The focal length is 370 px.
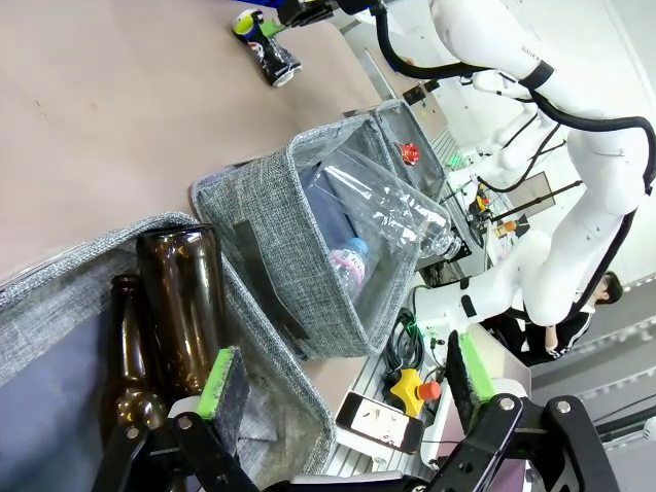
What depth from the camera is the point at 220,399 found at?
0.341 feet

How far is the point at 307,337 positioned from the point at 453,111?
2923 mm

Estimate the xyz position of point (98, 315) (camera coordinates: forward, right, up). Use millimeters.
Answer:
(236, -169, -51)

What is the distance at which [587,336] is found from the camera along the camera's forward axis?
8.938 feet

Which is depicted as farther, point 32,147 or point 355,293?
point 355,293

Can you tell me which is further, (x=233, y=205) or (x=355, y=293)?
(x=355, y=293)

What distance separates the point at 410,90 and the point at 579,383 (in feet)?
8.746

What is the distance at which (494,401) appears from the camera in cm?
9.1

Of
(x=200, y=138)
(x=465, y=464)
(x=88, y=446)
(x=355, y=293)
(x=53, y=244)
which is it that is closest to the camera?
(x=465, y=464)

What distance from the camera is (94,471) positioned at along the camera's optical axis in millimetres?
188

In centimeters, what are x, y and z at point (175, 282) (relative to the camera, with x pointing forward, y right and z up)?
(21.6, -9.4, -2.2)

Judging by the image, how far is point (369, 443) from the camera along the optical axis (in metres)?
0.554

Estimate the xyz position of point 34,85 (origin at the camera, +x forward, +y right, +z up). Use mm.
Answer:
(235, -260, 143)

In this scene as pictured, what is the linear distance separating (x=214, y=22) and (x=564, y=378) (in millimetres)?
3421

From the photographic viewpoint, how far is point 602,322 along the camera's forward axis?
2.684 meters

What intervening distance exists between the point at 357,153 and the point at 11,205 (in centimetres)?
42.0

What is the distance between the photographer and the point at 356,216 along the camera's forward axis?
52.0 centimetres

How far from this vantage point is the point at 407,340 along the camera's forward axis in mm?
847

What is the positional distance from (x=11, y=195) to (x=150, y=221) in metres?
0.124

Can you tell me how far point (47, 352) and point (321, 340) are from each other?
0.243 m

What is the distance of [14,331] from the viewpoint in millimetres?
175

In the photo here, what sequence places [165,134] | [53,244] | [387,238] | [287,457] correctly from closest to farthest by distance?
1. [53,244]
2. [287,457]
3. [165,134]
4. [387,238]

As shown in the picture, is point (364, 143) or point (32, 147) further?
point (364, 143)
